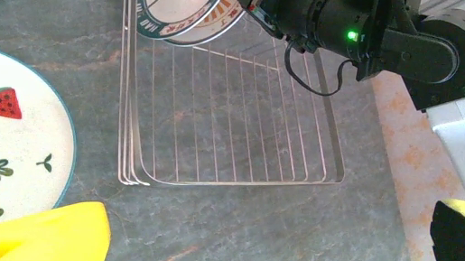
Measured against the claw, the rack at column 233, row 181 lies left.
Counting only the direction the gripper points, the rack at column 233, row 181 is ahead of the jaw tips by 32.9 cm.
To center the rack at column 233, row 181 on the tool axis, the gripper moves 5.0 cm left and 27.1 cm down.
